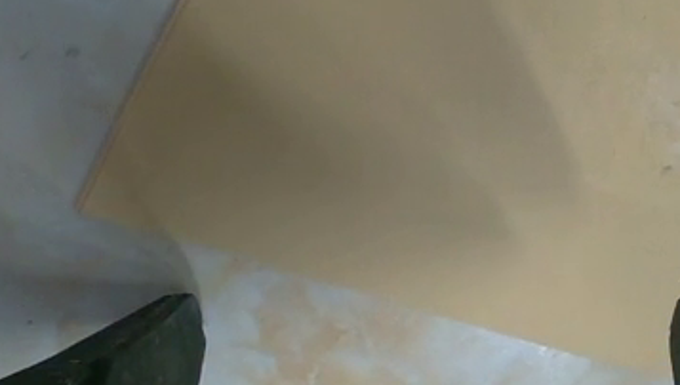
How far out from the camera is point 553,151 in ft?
0.535

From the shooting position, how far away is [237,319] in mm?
160

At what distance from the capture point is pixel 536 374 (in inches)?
7.79

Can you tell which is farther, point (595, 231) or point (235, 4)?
point (595, 231)

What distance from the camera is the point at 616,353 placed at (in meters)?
0.204

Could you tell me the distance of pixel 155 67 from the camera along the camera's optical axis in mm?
130

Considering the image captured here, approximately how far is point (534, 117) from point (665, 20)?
3.2 centimetres

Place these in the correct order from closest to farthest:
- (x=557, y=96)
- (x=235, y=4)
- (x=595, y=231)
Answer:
(x=235, y=4)
(x=557, y=96)
(x=595, y=231)

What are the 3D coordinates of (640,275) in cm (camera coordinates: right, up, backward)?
(7.2, -2.0, -19.1)

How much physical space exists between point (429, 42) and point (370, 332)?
0.210 ft

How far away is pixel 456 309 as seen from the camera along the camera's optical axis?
0.177 metres

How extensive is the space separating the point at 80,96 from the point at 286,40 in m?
0.032

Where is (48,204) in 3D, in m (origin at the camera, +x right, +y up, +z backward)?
(-0.046, -0.002, -0.136)

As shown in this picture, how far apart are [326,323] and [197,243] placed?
1.35 inches

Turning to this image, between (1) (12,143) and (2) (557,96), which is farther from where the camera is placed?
(2) (557,96)

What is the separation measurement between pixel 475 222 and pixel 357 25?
0.167ft

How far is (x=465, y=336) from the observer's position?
0.183m

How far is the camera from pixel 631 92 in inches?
6.35

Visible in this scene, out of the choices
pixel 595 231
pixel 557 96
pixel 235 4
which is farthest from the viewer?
pixel 595 231

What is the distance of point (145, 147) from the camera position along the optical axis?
0.136m

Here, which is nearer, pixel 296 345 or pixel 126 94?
pixel 126 94

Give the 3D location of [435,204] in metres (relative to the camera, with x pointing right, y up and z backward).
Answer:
(0.019, -0.002, -0.161)

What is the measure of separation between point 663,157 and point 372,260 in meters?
0.068
